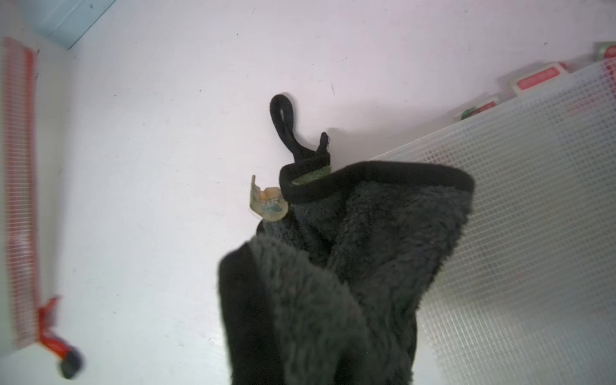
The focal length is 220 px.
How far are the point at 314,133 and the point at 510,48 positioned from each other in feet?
0.52

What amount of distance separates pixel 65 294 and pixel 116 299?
54 mm

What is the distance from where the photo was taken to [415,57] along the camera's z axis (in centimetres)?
17.2

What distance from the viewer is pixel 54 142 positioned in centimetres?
21.9

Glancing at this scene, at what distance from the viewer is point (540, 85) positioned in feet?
0.52

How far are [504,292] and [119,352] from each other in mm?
303

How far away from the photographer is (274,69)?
0.19 m

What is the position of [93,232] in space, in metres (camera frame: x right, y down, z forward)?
(-0.198, 0.035, 0.200)

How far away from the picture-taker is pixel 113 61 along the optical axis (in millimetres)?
219

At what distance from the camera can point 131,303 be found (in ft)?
0.61

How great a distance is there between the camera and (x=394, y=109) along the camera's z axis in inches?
6.71

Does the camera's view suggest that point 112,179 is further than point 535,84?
Yes

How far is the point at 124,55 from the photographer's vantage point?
0.22 m

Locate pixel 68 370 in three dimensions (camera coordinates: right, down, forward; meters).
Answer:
(-0.209, 0.145, 0.188)

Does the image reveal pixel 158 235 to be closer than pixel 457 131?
No

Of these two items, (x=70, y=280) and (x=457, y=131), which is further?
(x=70, y=280)

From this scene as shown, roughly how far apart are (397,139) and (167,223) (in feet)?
0.67
